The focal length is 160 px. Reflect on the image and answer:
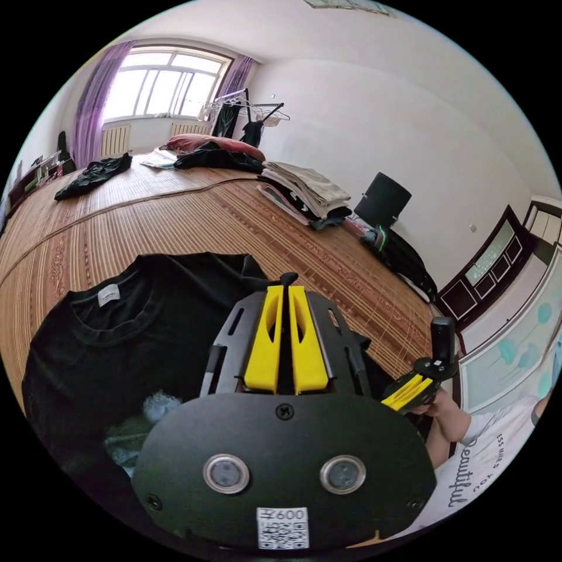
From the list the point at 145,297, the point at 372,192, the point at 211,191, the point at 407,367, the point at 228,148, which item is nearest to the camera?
the point at 145,297

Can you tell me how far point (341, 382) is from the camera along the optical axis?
0.200ft

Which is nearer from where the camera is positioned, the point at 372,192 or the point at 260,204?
the point at 260,204

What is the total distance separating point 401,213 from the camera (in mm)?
2547

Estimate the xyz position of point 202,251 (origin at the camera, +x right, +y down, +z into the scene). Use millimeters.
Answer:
(-242, -104, 440)

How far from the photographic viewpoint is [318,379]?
6.4 cm

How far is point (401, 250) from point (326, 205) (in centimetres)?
53.6

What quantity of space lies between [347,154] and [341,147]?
19.4 centimetres

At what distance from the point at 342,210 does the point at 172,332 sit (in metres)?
1.01

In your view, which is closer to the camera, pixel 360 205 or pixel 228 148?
pixel 228 148

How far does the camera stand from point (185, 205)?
1.770 ft

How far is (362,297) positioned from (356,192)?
3.13m

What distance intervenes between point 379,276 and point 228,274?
2.109ft

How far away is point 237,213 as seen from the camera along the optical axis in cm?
62.4

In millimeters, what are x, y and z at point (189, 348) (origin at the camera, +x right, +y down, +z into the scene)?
(-177, 113, 264)

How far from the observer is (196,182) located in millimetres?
676

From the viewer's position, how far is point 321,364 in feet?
0.23

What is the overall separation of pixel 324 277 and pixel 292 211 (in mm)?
386

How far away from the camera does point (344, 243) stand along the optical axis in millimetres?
786

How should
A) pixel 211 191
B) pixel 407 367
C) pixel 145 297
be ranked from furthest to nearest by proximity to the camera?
1. pixel 211 191
2. pixel 407 367
3. pixel 145 297

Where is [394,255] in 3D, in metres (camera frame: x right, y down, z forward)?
(0.610, -0.176, 0.797)

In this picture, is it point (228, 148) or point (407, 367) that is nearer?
point (407, 367)

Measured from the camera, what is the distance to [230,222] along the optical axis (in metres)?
0.58
